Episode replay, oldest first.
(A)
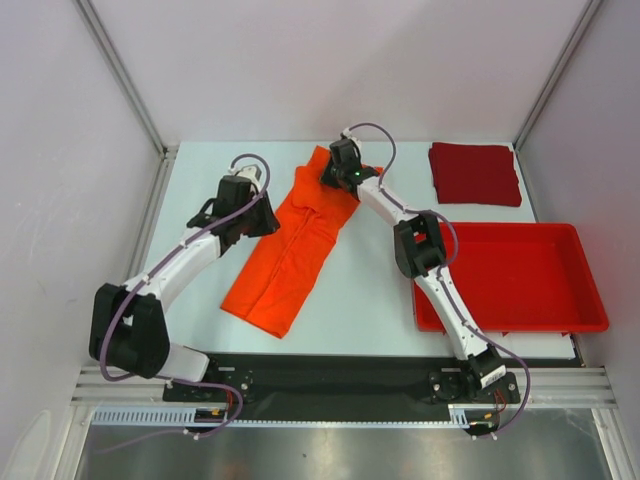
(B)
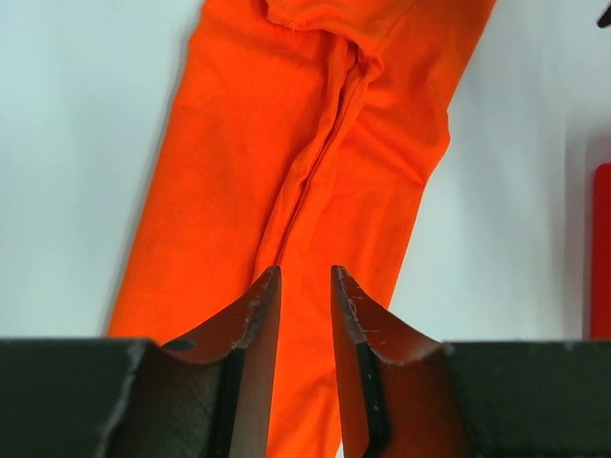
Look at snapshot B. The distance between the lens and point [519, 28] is 0.33 m.
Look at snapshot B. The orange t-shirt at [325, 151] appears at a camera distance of 0.25 m.
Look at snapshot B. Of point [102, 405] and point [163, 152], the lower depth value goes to point [102, 405].
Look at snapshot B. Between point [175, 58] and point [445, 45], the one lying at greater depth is point [445, 45].
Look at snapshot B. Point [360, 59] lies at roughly 0.26 m from the camera.
